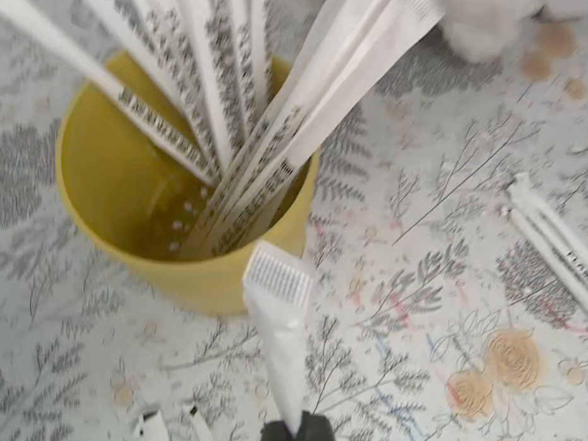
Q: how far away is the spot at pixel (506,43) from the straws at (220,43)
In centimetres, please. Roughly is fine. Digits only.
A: 29
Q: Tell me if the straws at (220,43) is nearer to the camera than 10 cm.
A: No
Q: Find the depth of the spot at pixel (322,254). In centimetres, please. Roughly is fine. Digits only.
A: 33
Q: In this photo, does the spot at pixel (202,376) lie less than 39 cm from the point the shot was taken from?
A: Yes
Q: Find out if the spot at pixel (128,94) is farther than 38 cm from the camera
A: No
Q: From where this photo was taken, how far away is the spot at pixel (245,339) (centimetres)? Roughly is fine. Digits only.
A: 31
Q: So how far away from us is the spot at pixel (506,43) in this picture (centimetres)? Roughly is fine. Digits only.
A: 37
